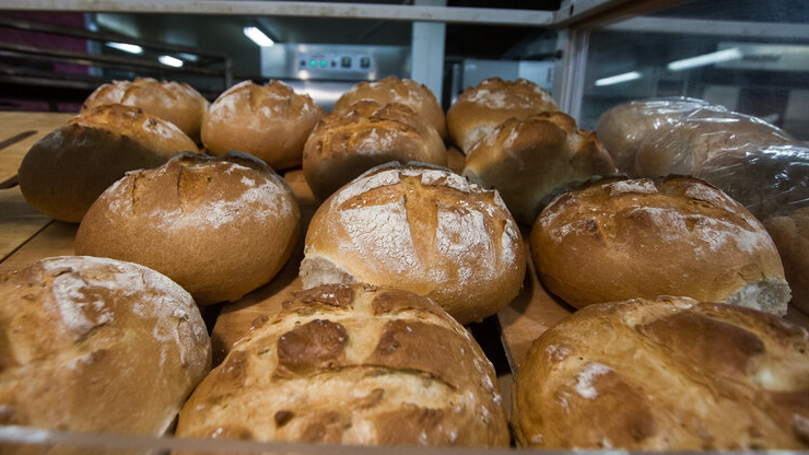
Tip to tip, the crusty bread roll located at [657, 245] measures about 220 mm.
